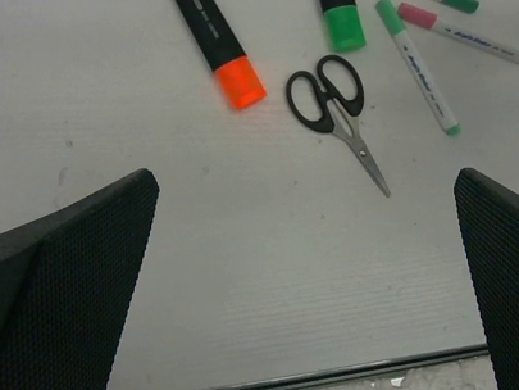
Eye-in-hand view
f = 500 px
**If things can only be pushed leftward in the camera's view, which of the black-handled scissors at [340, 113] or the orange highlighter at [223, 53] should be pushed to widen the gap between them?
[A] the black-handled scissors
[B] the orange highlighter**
B

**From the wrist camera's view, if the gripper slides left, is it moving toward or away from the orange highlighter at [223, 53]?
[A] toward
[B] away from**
A

